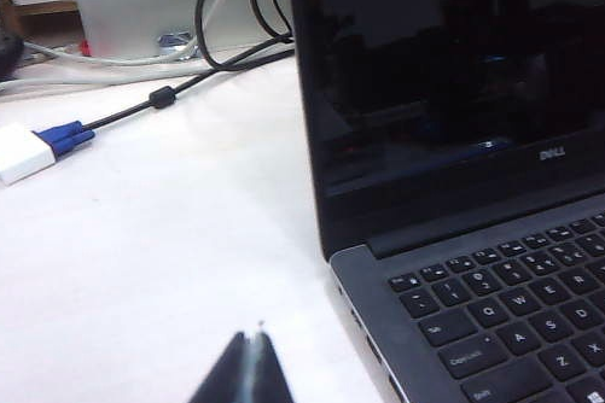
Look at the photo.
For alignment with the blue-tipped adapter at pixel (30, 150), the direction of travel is left.
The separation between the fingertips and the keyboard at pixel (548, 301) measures 22.8 cm.
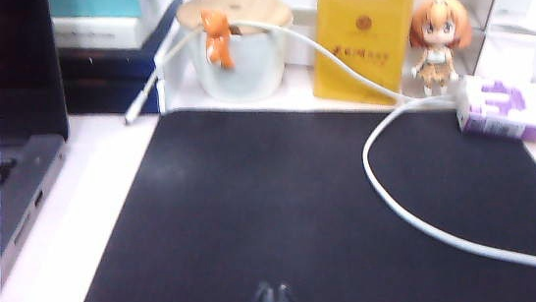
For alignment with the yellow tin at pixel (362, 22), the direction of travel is right.
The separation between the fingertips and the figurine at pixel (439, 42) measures 36.3 cm.
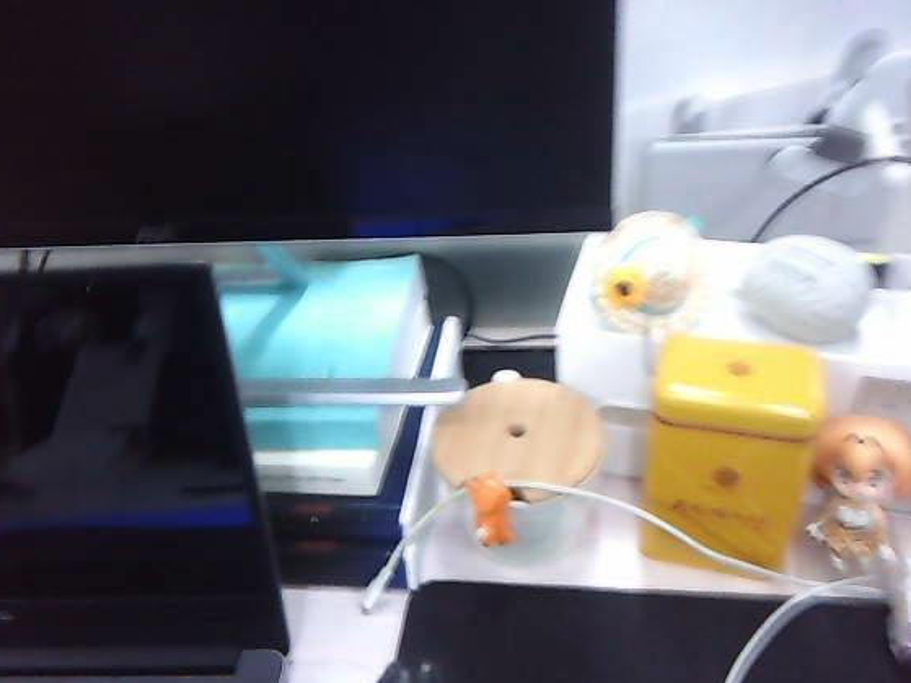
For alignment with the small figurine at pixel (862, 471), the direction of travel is right.
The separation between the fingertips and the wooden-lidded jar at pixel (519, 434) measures 35.2 cm.
